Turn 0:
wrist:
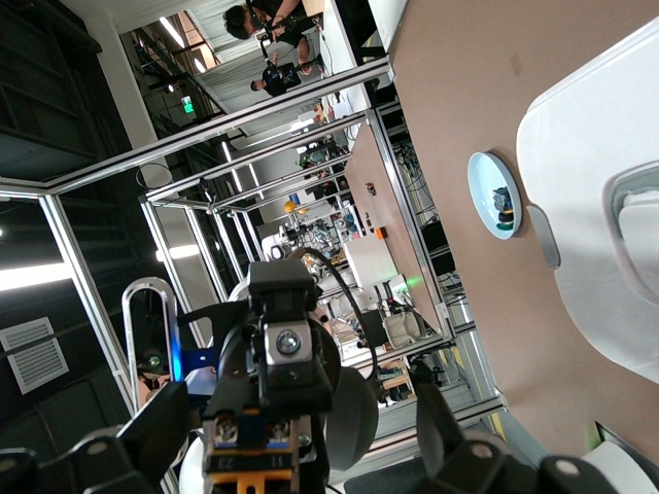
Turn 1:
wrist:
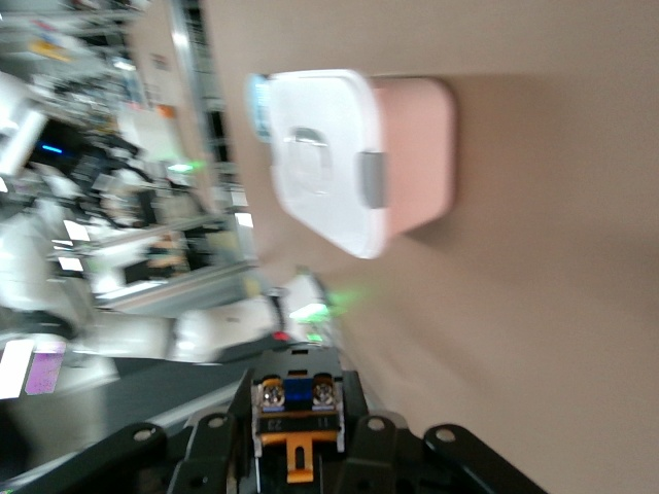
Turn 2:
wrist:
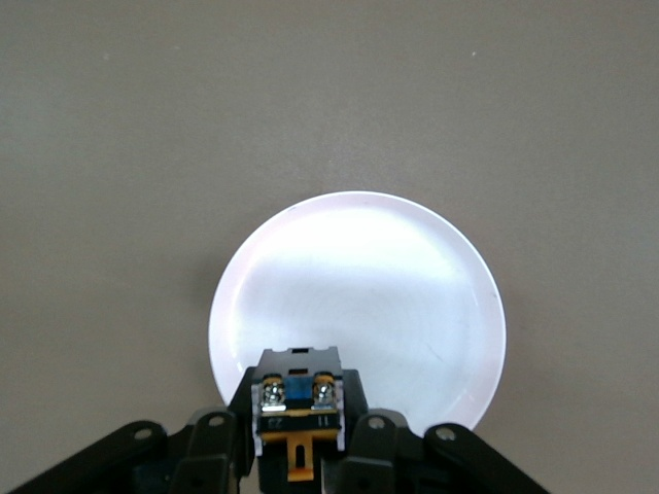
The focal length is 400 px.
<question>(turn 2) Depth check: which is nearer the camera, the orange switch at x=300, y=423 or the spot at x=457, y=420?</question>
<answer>The orange switch at x=300, y=423 is closer.</answer>
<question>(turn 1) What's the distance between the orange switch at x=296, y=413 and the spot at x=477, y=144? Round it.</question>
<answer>About 18in.</answer>
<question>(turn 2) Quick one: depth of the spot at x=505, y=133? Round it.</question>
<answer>Roughly 10in.</answer>
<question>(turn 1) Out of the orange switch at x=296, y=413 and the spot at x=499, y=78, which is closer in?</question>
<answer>The orange switch at x=296, y=413, by the look of it.</answer>
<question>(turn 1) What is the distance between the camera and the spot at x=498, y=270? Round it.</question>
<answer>Roughly 21in from the viewpoint.</answer>
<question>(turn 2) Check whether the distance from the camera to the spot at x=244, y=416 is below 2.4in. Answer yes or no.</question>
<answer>No</answer>
